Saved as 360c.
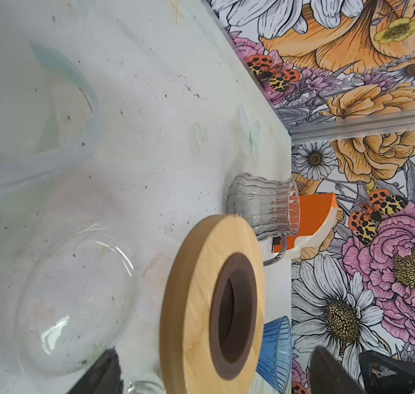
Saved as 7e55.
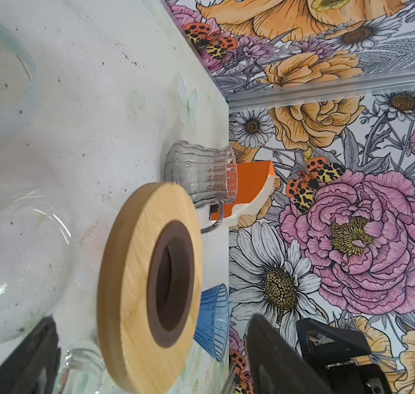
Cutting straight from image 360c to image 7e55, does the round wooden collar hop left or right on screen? left
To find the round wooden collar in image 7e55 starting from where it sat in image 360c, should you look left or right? left
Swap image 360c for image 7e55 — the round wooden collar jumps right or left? left
